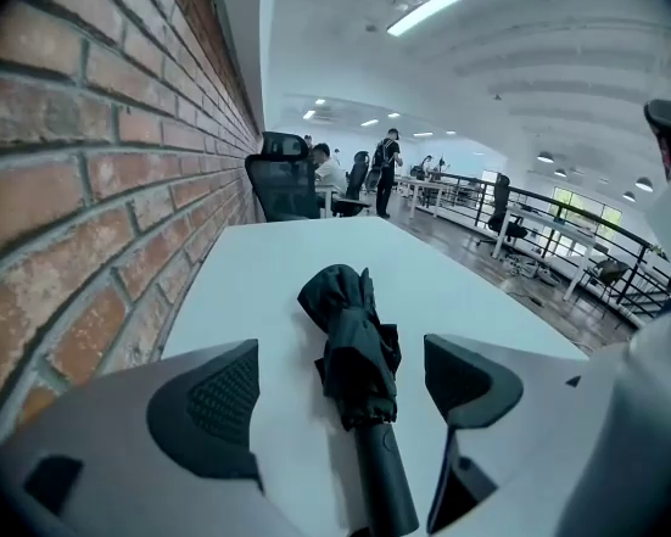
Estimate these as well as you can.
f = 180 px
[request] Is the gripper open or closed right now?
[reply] The gripper is open, with a wide gap between its two jaws.
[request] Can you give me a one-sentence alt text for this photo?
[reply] An open gripper hovers over a dark folded umbrella on a white table beside a brick wall, with people and desks in the office behind.
[request] Let me know whether the spot at 454,329 is farther from the camera than 20 cm. Answer yes or no.
[reply] Yes
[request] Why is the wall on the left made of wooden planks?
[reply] It's not wood; it's brick.
[request] What is the distance between the camera and the umbrella near 351,359?
[reply] Its depth is about 15.3 cm.
